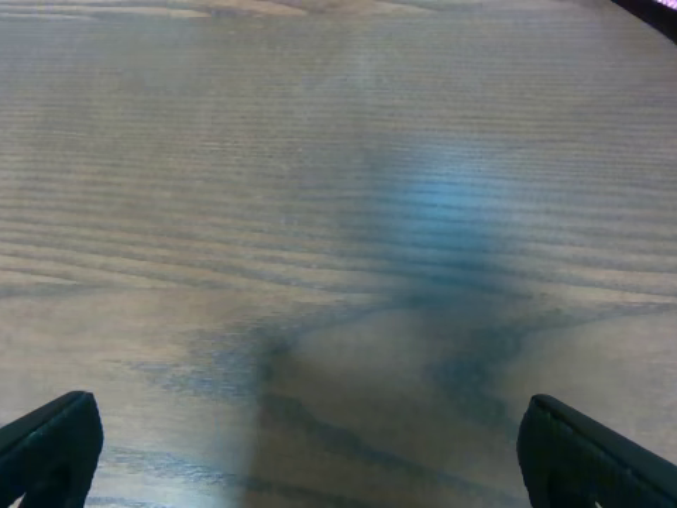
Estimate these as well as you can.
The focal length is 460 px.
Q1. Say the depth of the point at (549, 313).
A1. 194 millimetres

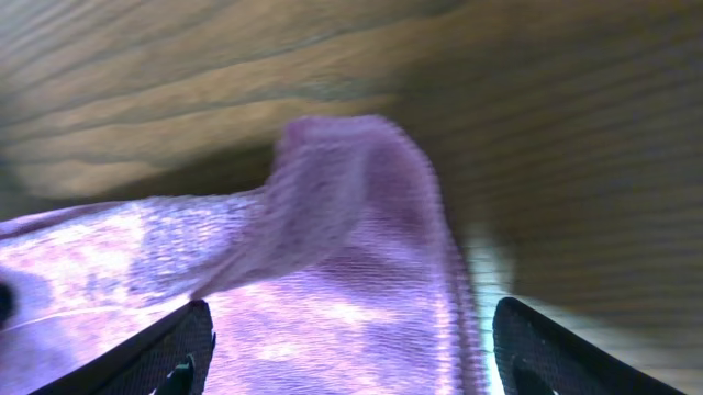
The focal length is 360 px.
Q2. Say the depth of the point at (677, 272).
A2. 89 millimetres

